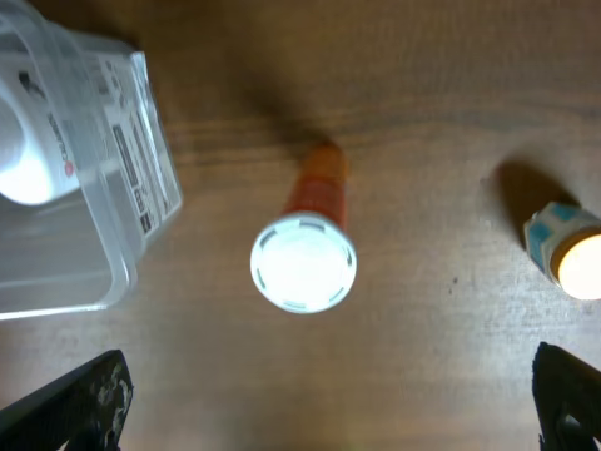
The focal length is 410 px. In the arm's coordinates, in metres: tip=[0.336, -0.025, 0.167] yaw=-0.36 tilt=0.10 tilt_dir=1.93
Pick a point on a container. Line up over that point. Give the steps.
Container: at (582, 254)
Where the gripper would land: (324, 290)
Offset right in the picture: about 0.133 m
Offset up in the picture: about -0.023 m (measured in the arm's xy plane; from this camera angle, the point appears above the landing spot)
Picture right, in the arm's axes = (cos(yaw), sin(yaw)) = (cos(-0.36), sin(-0.36)) = (0.936, -0.352)
Picture up, in the arm's axes = (-sin(yaw), cos(yaw)) = (0.352, 0.936)
Move = offset right * picture right + offset up * picture up = 0.133 * (0.936, -0.352) + (-0.023) * (0.352, 0.936) = (0.116, -0.068) m
Target = tip + move = (0.336, -0.025) + (0.116, -0.068) = (0.452, -0.093) m
Length of the move = sqrt(0.116^2 + (-0.068)^2) = 0.134 m
Lined up before the move (within 0.02 m)? 0.134 >= 0.02, so no
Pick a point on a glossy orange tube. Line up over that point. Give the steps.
Glossy orange tube: at (321, 187)
Where the gripper would land: (324, 290)
Offset right in the picture: about -0.004 m
Offset up in the picture: about 0.021 m
Picture right, in the arm's axes = (cos(yaw), sin(yaw)) = (cos(-0.36), sin(-0.36)) = (0.936, -0.352)
Picture up, in the arm's axes = (-sin(yaw), cos(yaw)) = (0.352, 0.936)
Move = offset right * picture right + offset up * picture up = -0.004 * (0.936, -0.352) + 0.021 * (0.352, 0.936) = (0.004, 0.021) m
Target = tip + move = (0.336, -0.025) + (0.004, 0.021) = (0.340, -0.004) m
Length of the move = sqrt(0.004^2 + 0.021^2) = 0.021 m
Lined up before the move (within 0.02 m)? 0.021 >= 0.02, so no
